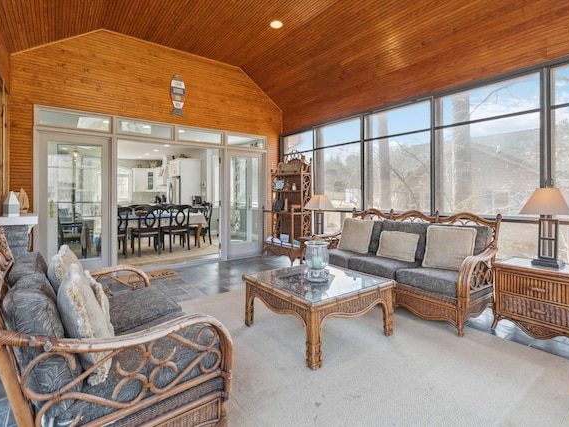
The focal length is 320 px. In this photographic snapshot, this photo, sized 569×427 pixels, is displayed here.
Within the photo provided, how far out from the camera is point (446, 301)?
3.02 meters

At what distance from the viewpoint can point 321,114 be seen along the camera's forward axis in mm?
6134

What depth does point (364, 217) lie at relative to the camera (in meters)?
5.07

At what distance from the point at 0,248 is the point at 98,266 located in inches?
130

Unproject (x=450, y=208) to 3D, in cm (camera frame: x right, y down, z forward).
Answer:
(222, -7, 437)

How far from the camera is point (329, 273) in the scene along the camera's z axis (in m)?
3.21

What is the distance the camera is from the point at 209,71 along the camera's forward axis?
5.97 metres

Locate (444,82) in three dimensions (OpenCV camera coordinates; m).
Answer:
(2.13, -1.74, 4.35)

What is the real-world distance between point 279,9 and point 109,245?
4302 mm

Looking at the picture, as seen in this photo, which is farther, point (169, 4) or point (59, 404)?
point (169, 4)

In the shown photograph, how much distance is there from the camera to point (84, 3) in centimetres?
392

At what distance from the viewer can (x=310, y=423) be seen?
1.79 meters

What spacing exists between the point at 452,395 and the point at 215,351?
4.95 feet

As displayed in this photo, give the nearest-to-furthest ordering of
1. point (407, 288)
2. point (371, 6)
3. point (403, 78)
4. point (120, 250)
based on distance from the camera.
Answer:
point (407, 288) → point (371, 6) → point (403, 78) → point (120, 250)

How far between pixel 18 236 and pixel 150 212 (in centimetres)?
307

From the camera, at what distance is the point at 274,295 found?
107 inches

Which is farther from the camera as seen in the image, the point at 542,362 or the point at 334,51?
the point at 334,51

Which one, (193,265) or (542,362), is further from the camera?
(193,265)

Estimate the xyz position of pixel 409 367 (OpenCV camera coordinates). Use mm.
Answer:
(901, 1112, 2356)

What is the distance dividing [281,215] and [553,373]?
4.80m

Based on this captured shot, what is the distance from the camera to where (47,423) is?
1244mm

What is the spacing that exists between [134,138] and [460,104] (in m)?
4.84

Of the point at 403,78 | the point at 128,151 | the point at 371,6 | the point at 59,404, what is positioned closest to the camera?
the point at 59,404
